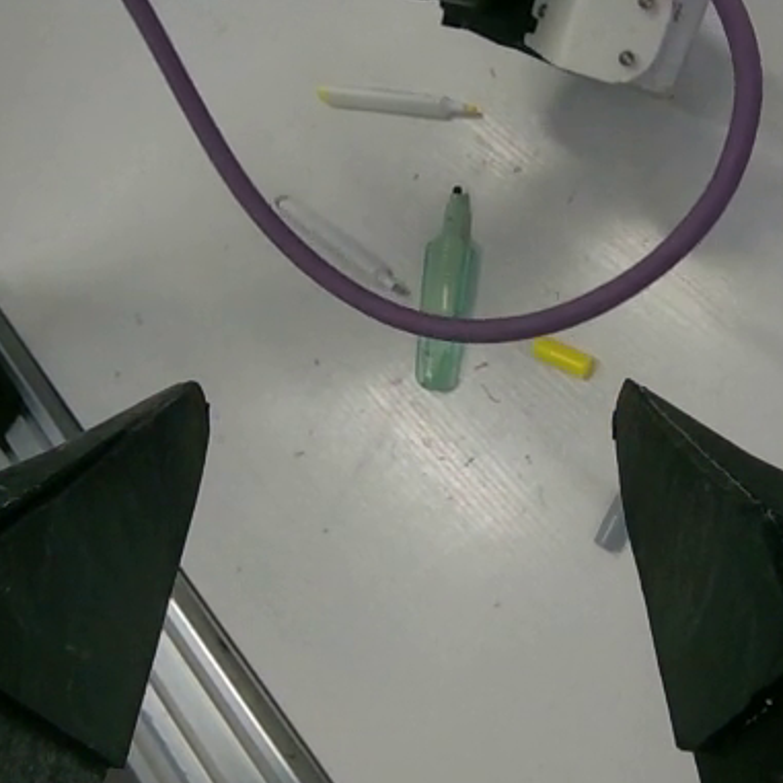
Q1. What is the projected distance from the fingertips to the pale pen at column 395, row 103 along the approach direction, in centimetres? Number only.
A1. 33.1

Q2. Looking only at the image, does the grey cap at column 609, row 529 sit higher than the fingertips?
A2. no

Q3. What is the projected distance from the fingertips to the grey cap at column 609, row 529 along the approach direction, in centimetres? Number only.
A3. 8.8

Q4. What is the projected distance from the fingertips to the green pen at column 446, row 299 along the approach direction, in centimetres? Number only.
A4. 20.8

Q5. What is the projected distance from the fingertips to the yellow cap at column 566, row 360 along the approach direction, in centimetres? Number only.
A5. 16.5

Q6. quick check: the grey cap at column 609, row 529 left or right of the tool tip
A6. right

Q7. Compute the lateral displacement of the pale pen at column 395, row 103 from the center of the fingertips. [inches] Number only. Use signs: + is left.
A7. +0.8

